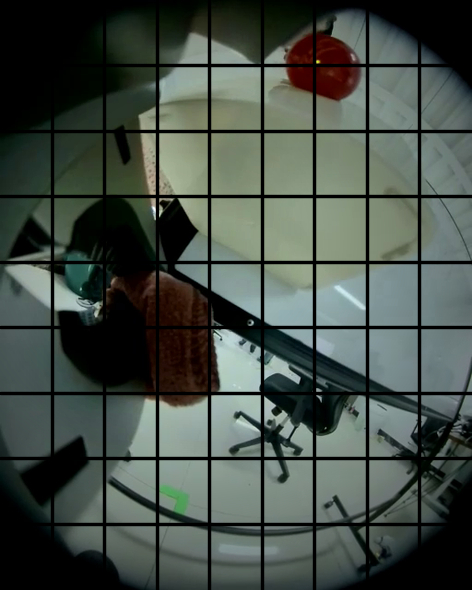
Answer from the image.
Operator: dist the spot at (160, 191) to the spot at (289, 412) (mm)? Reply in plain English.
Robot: That's roughly 3226 millimeters.
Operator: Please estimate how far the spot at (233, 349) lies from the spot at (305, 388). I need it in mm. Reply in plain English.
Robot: About 2434 millimeters apart.
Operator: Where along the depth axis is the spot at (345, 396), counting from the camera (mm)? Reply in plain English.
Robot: About 579 millimeters.
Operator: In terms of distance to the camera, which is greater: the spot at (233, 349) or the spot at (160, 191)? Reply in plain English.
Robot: The spot at (233, 349) is farther.
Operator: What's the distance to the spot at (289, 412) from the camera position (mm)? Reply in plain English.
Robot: The depth is 595 millimeters.
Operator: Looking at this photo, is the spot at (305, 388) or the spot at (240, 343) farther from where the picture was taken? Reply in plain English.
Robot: I think the spot at (240, 343).
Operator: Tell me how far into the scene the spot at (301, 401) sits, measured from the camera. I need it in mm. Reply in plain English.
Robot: Approximately 581 millimeters.
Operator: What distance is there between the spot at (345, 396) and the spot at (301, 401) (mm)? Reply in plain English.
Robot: 296 millimeters
